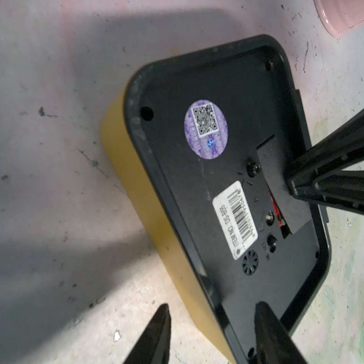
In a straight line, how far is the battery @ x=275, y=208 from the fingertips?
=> Approximately 2.2 inches.
